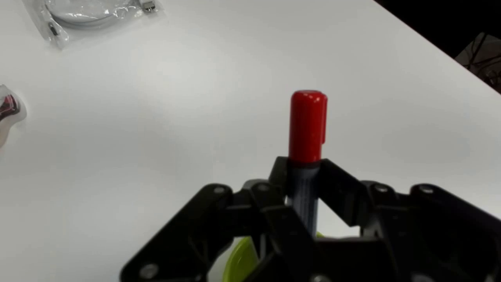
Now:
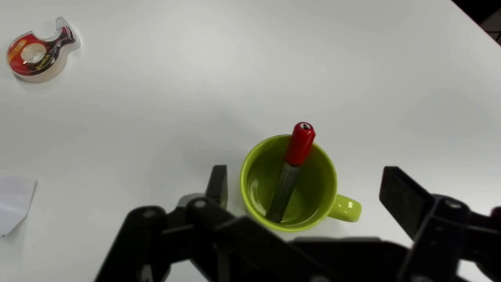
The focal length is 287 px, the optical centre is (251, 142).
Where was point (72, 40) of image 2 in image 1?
[16, 111]
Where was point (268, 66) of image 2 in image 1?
[248, 125]
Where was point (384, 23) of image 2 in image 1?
[368, 70]
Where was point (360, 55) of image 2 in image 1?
[349, 106]
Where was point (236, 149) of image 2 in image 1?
hidden
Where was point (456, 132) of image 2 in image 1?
[467, 186]
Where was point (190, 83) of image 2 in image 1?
[159, 151]
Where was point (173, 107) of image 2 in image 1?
[139, 182]
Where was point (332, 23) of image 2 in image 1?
[314, 73]
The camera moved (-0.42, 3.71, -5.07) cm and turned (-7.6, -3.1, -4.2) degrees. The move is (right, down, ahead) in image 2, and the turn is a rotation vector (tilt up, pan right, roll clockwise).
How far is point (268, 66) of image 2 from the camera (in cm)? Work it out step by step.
In image 1: (248, 125)
Lens distortion: small
With the camera's turn undone = (248, 125) rotated by (7.6, 3.1, 4.2) degrees = (266, 87)
Disparity in y = 87 - 66 = 21 px
Pixels from centre = 87 - 142 = -55 px
Depth = (focal length * move down - pixels from centre * move ahead) / disparity = (287 * 3.71 - (-55) * (-5.07)) / 21 = (1064.77 - 278.85) / 21 = 785.92 / 21 = 37.4 cm
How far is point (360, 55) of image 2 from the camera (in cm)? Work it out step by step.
In image 1: (349, 106)
Lens distortion: small
With the camera's turn undone = (349, 106) rotated by (7.6, 3.1, 4.2) degrees = (373, 74)
Disparity in y = 74 - 55 = 19 px
Pixels from centre = 74 - 142 = -68 px
Depth = (focal length * move down - pixels from centre * move ahead) / disparity = (287 * 3.71 - (-68) * (-5.07)) / 19 = (1064.77 - 344.76) / 19 = 720.01 / 19 = 37.9 cm
